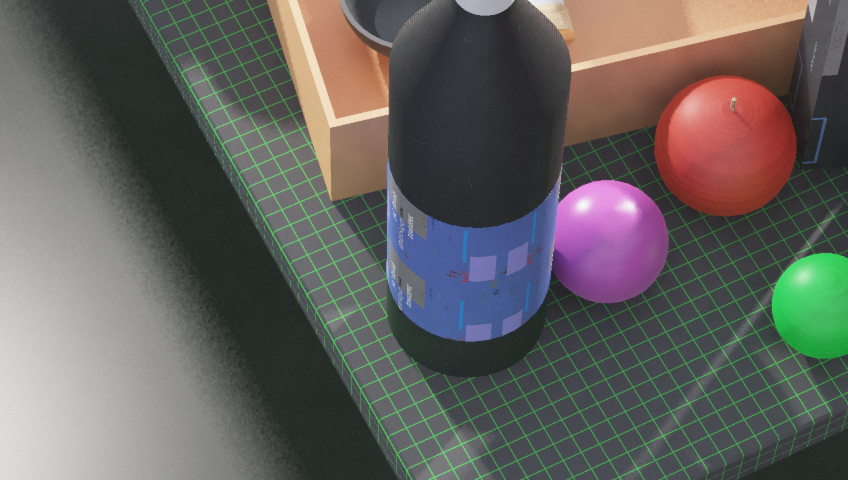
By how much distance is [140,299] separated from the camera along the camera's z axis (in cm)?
256.0

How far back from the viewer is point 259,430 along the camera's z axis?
249.6cm

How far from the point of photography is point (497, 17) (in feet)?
4.47

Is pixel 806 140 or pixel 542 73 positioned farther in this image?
pixel 806 140

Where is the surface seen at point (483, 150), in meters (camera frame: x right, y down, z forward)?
(0.028, -0.043, 1.403)

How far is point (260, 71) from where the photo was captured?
1698 mm

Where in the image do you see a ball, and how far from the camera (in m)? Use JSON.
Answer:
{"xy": [814, 305], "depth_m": 1.563}

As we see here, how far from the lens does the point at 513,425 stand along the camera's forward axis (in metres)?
1.58

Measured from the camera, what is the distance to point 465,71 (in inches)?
54.30

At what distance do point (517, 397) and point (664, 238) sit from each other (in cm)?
11.7

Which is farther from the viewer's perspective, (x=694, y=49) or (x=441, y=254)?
(x=694, y=49)

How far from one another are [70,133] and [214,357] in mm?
266

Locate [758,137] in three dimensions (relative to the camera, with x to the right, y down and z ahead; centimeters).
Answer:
(18.1, -5.6, 159.9)

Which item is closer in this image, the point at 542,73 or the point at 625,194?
the point at 542,73

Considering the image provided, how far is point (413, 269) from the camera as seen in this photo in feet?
4.99

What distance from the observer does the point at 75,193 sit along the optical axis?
2615 mm

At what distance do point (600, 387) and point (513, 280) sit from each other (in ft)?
0.35

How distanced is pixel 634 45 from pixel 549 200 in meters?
0.25
